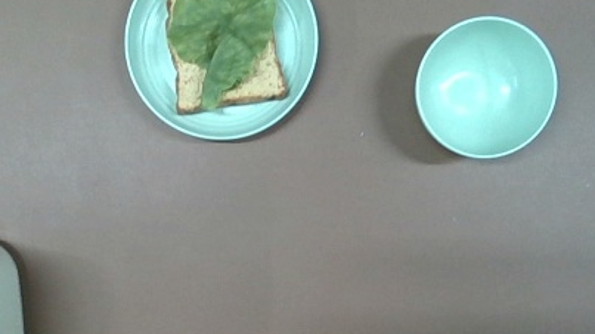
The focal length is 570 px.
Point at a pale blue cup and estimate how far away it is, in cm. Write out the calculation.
Location: (487, 76)
Endpoints: (487, 16), (487, 157)
Size in the image = 157 - 16 = 141 px
Real size ~ 13.5 cm
Depth = focal length * real size / size in the image = 570 * 13.5 / 141 = 54.6 cm
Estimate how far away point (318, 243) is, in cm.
62.3
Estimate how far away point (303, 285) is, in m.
0.63
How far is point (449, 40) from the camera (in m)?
0.56
